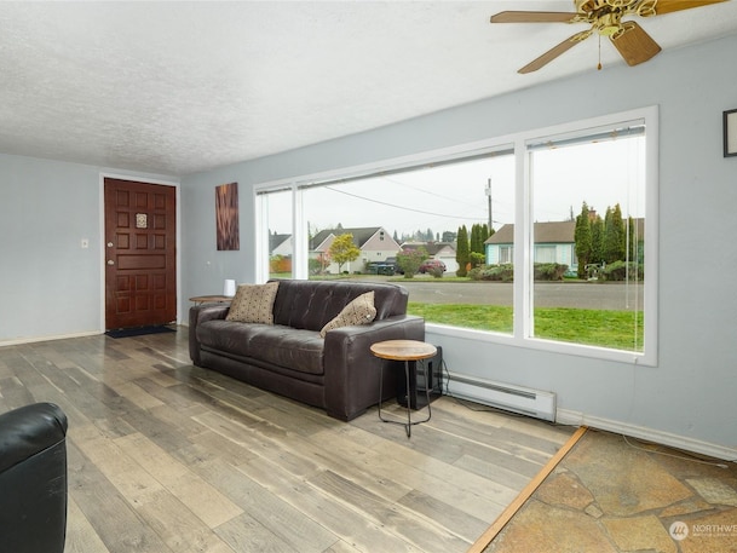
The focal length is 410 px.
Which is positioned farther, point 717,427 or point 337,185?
point 337,185

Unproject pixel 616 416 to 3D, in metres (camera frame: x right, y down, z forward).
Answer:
(1.62, 0.91, 2.62)

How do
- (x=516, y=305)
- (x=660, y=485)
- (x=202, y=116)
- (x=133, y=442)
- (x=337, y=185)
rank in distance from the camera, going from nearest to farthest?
(x=660, y=485) < (x=133, y=442) < (x=516, y=305) < (x=202, y=116) < (x=337, y=185)

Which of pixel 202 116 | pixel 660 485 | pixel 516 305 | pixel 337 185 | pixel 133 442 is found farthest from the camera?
pixel 337 185

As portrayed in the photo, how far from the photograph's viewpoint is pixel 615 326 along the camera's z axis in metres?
2.76

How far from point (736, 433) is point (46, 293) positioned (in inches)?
279

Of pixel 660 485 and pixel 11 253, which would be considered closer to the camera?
pixel 660 485

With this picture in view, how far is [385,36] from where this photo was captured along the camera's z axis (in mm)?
2295

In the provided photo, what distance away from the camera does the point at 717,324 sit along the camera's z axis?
7.57 ft

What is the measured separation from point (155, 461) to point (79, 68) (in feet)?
8.37

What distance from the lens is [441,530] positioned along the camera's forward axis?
171 centimetres

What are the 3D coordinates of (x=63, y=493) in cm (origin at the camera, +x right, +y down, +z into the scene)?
(-87, 62, 117)

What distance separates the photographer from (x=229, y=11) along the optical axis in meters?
2.06

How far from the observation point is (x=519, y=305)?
3053 millimetres

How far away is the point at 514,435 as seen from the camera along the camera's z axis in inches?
103

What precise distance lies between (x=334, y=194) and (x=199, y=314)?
1.93m

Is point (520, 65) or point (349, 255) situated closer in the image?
point (520, 65)

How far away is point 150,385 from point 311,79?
9.48ft

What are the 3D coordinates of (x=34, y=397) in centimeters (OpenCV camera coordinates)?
(-267, 97, 329)

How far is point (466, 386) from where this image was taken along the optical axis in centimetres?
320

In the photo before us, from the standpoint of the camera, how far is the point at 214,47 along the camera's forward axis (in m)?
2.42

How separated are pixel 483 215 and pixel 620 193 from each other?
1021 mm

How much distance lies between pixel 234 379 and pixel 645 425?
3.24m
